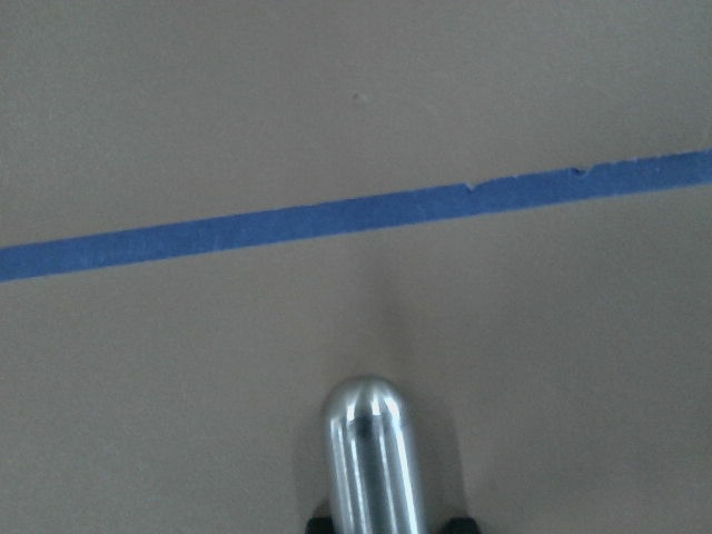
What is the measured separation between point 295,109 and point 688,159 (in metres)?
0.12

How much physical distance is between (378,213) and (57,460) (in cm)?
11.9

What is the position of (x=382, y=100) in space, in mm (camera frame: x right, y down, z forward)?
(7, -49, 149)

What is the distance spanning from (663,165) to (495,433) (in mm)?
92

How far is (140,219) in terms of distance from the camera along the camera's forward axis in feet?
0.49

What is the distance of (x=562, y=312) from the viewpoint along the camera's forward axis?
150mm

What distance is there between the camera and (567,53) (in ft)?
0.49

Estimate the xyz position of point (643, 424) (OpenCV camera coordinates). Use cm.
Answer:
(8.4, 4.5, 15.0)

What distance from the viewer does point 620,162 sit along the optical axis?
149 millimetres

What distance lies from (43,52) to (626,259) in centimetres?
18.0

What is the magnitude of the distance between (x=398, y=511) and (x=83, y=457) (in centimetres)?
9.3

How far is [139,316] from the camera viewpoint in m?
0.15

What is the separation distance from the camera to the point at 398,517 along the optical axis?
0.14 metres

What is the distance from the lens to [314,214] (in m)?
0.15

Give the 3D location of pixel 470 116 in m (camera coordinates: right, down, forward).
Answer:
(0.033, -0.044, 0.149)

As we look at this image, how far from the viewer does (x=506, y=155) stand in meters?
0.15

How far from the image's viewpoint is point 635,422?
15.0cm

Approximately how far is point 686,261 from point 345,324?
3.97 inches
